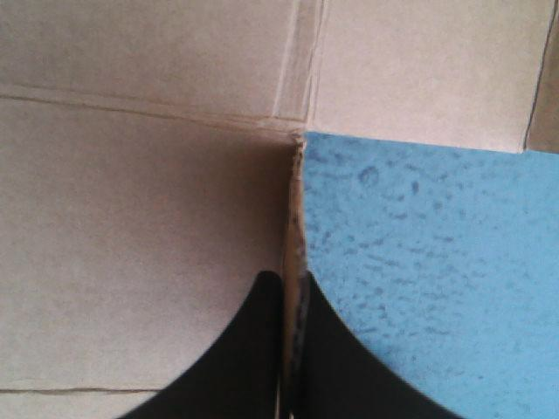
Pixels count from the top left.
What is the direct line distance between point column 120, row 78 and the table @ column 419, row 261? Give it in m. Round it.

Roughly 0.15 m

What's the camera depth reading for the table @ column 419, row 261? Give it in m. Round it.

Roughly 0.21 m

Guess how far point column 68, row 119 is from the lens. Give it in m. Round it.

Roughly 0.15 m

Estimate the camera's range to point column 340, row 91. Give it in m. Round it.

Roughly 0.17 m

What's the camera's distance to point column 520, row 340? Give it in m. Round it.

Roughly 0.24 m

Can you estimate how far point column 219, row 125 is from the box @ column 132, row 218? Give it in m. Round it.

Roughly 0.05 m

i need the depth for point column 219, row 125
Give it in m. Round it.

Roughly 0.16 m

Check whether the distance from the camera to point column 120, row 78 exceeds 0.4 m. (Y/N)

N

